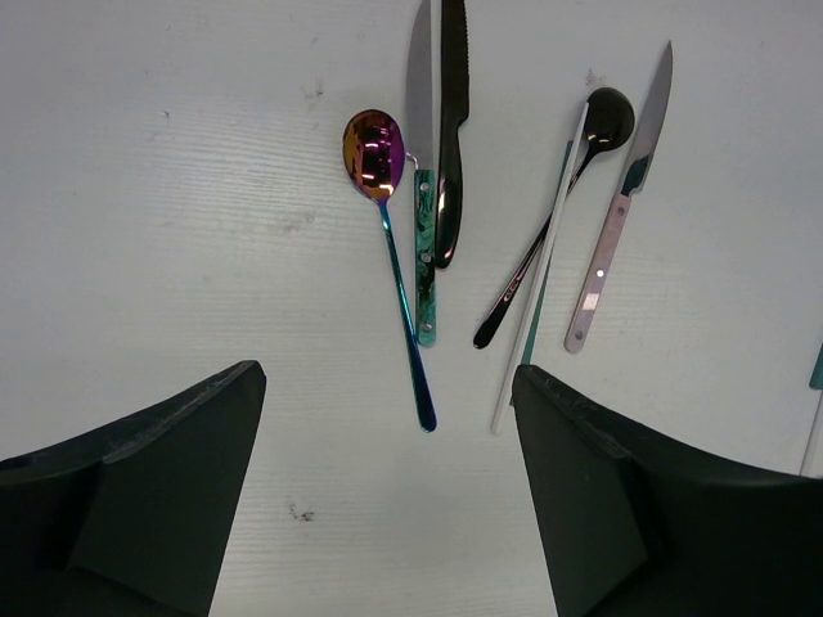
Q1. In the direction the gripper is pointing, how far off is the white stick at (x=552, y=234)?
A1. Around 17.4cm forward.

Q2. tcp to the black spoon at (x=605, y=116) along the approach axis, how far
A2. The black spoon at (x=605, y=116): 24.0cm.

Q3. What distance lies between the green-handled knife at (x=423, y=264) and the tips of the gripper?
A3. Looks like 18.5cm.

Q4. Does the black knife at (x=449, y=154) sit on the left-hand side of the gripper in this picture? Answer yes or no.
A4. no

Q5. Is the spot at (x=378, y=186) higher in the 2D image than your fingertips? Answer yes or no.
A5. Yes.

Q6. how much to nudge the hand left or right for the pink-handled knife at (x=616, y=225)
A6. My estimate is 15.1cm right.

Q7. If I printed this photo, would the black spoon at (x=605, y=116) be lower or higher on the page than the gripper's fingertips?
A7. In the photo, the black spoon at (x=605, y=116) appears higher than the gripper's fingertips.

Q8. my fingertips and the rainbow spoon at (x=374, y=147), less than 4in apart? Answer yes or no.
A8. no

